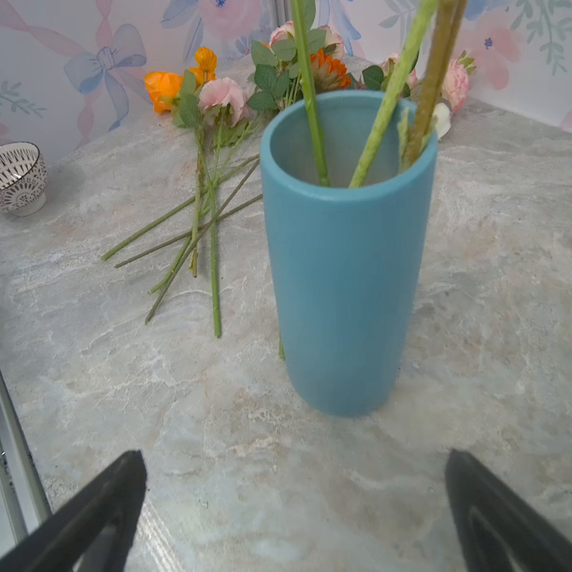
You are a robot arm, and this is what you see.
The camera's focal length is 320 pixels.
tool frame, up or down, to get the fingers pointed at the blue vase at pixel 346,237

It's up.

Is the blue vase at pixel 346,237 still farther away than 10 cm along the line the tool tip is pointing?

Nope.

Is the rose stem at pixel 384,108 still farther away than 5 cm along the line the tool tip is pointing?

Yep.

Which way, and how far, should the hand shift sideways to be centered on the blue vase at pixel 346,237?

Around 2.1 cm right.

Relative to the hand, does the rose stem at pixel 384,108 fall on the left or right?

Right.

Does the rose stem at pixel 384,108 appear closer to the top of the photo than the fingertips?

Yep.

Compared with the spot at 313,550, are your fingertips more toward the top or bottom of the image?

The fingertips are nearer the top of the image than the spot at 313,550.

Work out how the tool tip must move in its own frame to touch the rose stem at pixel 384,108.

It's 4.0 cm right, 8.9 cm up and 9.1 cm forward.

